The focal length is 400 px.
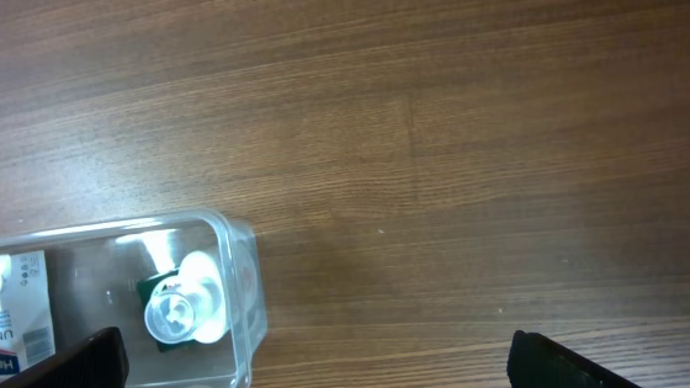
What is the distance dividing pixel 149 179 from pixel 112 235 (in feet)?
0.212

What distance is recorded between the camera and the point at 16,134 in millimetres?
375

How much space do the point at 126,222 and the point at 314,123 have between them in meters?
0.199

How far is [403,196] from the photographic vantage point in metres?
0.349

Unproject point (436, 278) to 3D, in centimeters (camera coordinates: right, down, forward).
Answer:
(7.8, 7.3, 34.5)

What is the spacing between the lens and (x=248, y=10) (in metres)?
0.363

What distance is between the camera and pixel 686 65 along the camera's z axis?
1.110ft

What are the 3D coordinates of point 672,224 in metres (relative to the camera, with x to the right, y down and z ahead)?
(0.267, 0.025, 0.335)

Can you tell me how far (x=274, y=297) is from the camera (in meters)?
0.354

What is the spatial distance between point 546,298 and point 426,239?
0.362 feet

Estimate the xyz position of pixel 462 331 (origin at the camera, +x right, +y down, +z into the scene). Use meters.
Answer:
(0.100, 0.118, 0.343)

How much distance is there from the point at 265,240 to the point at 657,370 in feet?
1.125

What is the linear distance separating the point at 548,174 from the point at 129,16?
0.405 meters

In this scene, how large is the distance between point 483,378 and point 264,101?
308 millimetres

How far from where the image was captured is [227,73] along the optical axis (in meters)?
0.363

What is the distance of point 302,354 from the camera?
0.351 metres

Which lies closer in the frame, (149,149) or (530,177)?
(530,177)

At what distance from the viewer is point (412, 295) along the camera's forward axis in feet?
1.136

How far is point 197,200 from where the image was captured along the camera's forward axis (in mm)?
361
